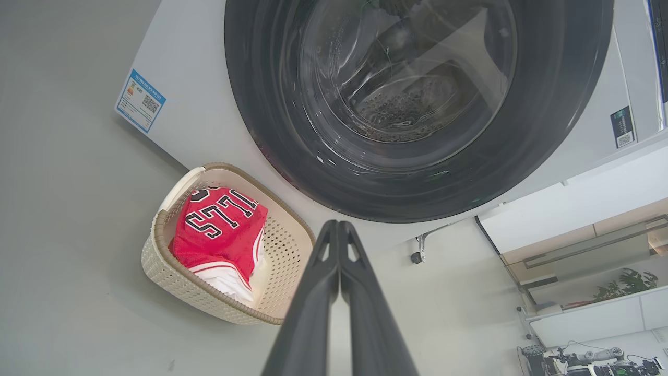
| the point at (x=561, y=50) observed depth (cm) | 28.8 |
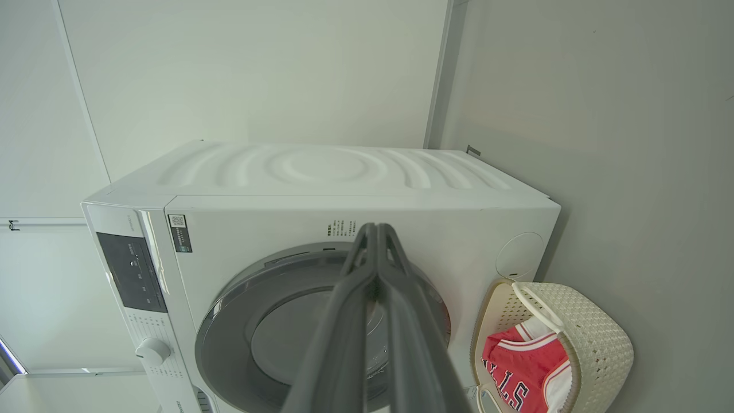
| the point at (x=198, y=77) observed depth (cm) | 77.6 |
